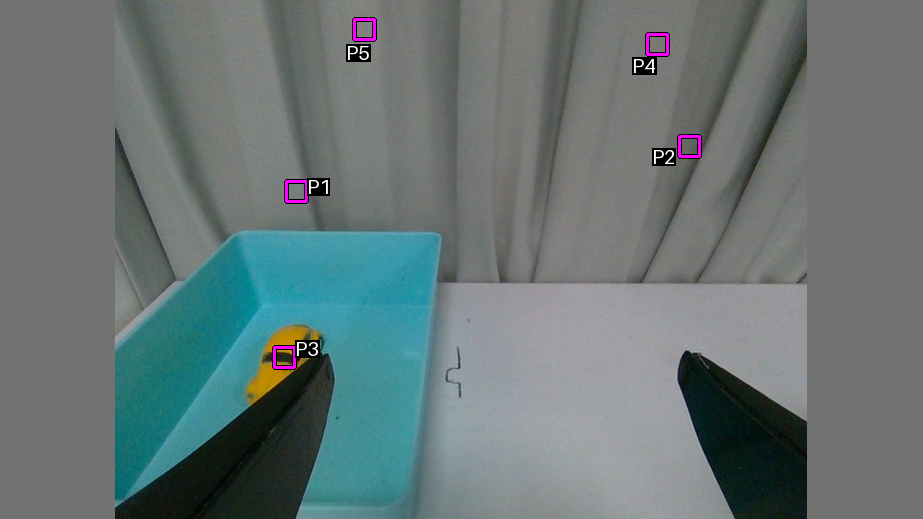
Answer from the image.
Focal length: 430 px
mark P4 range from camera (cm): 42.6
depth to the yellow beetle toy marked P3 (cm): 41.3
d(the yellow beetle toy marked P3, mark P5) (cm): 32.8
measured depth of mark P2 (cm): 50.3
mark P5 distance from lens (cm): 42.0
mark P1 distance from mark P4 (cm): 42.0
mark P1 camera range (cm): 50.8
